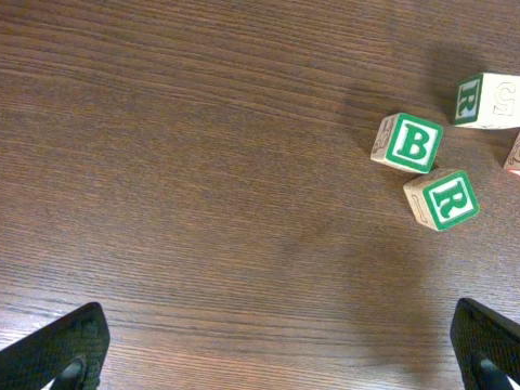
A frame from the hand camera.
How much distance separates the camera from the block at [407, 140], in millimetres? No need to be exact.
212 millimeters.
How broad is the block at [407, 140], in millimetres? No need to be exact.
38 millimeters.
